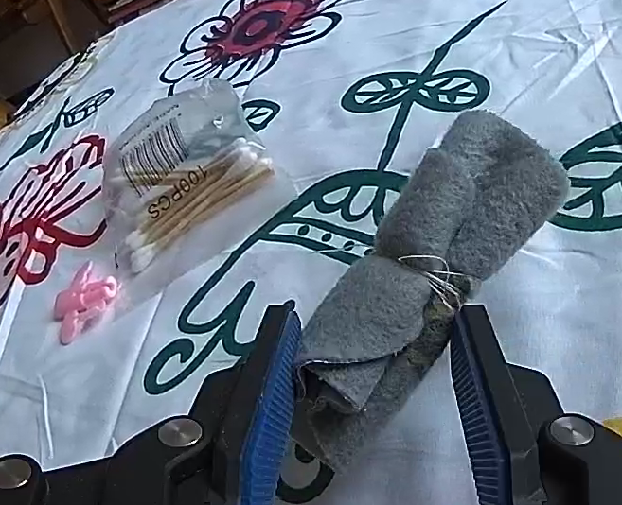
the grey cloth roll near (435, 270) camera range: 12.2 centimetres
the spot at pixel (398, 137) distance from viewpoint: 22.3 centimetres
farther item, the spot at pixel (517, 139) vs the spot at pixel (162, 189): the spot at pixel (162, 189)
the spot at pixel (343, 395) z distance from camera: 11.8 centimetres
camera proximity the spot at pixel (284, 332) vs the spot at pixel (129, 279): the spot at pixel (284, 332)
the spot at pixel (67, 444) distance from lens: 20.0 centimetres
